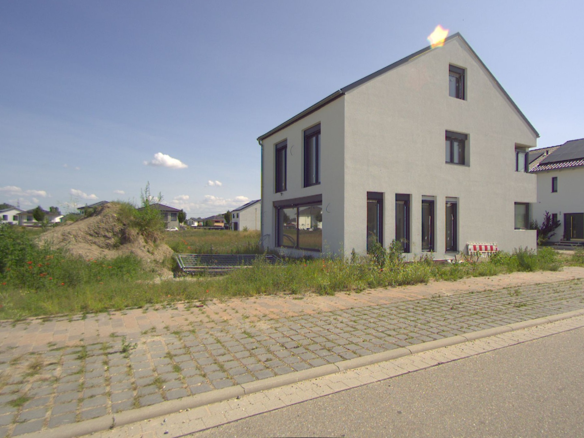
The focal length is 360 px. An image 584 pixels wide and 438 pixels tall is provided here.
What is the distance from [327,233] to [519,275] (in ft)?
21.1

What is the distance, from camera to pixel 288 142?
16.7 m

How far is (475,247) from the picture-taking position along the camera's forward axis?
51.9 ft

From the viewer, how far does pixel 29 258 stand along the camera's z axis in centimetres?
841

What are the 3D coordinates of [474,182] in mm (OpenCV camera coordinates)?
(8312, -1613, 15997)

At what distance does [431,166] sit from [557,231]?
21.1 metres

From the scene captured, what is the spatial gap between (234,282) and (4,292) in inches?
158

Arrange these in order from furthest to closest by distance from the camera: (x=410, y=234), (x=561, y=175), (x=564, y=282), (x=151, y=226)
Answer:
(x=561, y=175)
(x=410, y=234)
(x=151, y=226)
(x=564, y=282)

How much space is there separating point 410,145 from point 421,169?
3.60 ft

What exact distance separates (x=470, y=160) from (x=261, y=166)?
409 inches

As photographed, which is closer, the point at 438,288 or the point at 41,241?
the point at 438,288

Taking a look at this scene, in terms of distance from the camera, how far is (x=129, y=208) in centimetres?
1117

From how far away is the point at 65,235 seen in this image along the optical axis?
10.5 metres

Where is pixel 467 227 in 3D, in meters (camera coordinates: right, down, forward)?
(7.90, 0.35, 15.80)

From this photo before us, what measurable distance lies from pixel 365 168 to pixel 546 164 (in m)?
24.4

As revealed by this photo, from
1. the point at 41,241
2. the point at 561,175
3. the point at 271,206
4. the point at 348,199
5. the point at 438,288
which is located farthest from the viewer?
the point at 561,175

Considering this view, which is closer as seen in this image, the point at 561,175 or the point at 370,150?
the point at 370,150

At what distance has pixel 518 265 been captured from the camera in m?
11.0

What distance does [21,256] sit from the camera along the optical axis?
25.3 ft

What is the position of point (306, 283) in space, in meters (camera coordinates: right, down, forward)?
(0.33, 1.39, 8.12)

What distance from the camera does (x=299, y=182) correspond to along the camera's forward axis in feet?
51.5

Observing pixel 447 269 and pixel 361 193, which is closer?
pixel 447 269

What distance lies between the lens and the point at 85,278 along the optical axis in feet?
28.2
